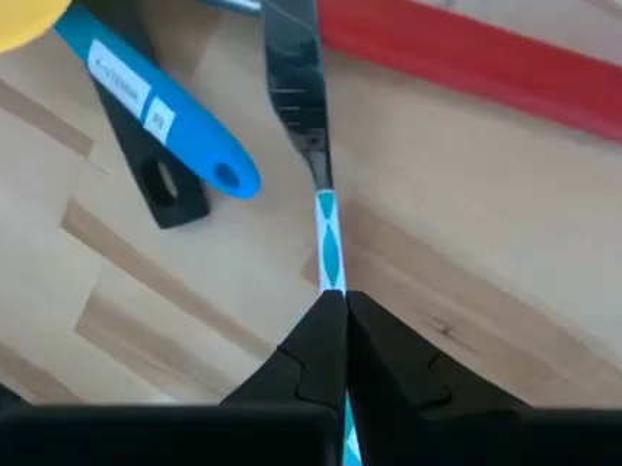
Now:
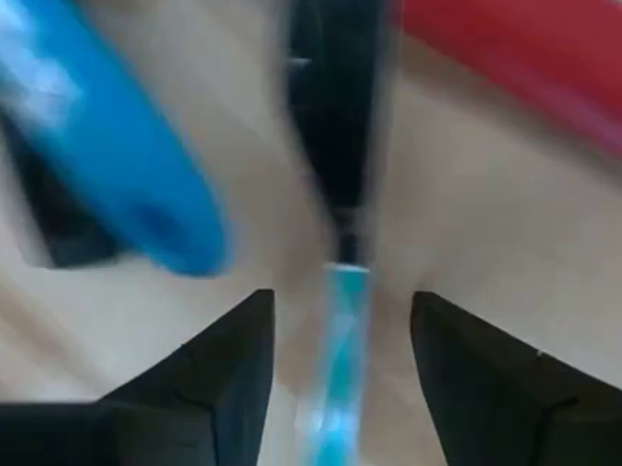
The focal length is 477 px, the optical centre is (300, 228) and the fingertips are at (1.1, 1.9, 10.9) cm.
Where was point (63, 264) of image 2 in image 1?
[167, 226]
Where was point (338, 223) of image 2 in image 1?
[311, 166]
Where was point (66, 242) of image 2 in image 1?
[171, 209]
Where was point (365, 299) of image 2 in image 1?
[334, 207]
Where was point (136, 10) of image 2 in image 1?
[191, 69]
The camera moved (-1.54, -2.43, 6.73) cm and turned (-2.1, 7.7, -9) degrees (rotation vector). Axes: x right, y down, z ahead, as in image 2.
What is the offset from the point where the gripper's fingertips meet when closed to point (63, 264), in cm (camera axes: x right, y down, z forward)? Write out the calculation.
Same point in image 1: (167, 226)
Lens distortion: small
With the camera's turn undone = (167, 226) rotated by (2.1, -7.7, 9) degrees = (98, 181)
Parallax in y = 181 - 264 = -83 px
Pixels from centre = 181 - 228 = -47 px
Depth = (focal length × move down - pixels from centre × move ahead) / parallax = (477 × (-2.43) - (-47) × 6.73) / (-83) = (-1159.11 - (-316.31)) / (-83) = -842.8 / (-83) = 10.2 cm
Right of the camera = (x - centre x) × depth / focal length = (63 - 300) × 10.2 / 477 = -5.1 cm
Down from the camera = (y - centre y) × depth / focal length = (264 - 228) × 10.2 / 477 = 0.8 cm
Offset = (right, down, depth) - fingertips = (-5.1, 0.8, 10.2) - (1.1, 1.9, 10.9) = (-6.2, -1.1, -0.7) cm
Between the fingers? no
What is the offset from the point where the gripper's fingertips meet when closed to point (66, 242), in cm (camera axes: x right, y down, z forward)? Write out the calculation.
Same point in image 1: (171, 209)
Lens distortion: small
With the camera's turn undone = (171, 209) rotated by (2.1, -7.7, 9) degrees = (105, 164)
Parallax in y = 164 - 242 = -78 px
Pixels from centre = 164 - 228 = -64 px
Depth = (focal length × move down - pixels from centre × move ahead) / parallax = (477 × (-2.43) - (-64) × 6.73) / (-78) = (-1159.11 - (-430.72)) / (-78) = -728.39 / (-78) = 9.3 cm
Right of the camera = (x - centre x) × depth / focal length = (66 - 300) × 9.3 / 477 = -4.6 cm
Down from the camera = (y - centre y) × depth / focal length = (242 - 228) × 9.3 / 477 = 0.3 cm
Offset = (right, down, depth) - fingertips = (-4.6, 0.3, 9.3) - (1.1, 1.9, 10.9) = (-5.7, -1.6, -1.6) cm
Between the fingers? no
